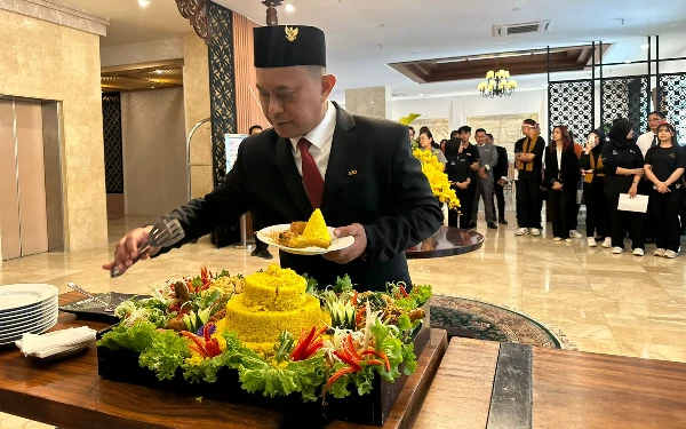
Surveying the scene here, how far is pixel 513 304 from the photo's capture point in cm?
466

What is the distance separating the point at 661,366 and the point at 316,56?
104cm

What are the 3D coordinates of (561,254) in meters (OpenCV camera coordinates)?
(2.89, 0.53, 7.10)

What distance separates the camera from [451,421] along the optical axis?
888 millimetres

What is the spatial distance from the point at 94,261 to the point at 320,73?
664 centimetres

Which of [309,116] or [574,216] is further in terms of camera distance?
[574,216]

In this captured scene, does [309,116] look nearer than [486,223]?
Yes

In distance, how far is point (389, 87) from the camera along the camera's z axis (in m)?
17.2

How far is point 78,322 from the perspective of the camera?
150cm

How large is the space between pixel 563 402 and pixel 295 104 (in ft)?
2.85

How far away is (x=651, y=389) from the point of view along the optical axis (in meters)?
1.00

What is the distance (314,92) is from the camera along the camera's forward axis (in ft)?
4.50

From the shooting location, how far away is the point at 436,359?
1.13m

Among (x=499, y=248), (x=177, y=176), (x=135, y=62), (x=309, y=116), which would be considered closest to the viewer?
(x=309, y=116)

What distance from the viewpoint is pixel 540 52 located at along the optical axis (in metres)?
12.3

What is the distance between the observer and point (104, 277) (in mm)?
5988

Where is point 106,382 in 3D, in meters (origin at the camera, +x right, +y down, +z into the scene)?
(-0.45, 0.32, 1.03)

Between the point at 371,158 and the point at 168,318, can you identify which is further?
the point at 371,158

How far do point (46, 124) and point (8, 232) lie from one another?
166 centimetres

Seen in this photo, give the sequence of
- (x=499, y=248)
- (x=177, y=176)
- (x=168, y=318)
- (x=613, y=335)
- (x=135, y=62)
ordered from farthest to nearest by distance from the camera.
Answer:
(x=177, y=176) > (x=135, y=62) > (x=499, y=248) > (x=613, y=335) > (x=168, y=318)

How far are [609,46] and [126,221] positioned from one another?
11.4m

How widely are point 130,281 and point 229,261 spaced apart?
145cm

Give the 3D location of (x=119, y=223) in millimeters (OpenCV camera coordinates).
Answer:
(-4917, 201, 11836)
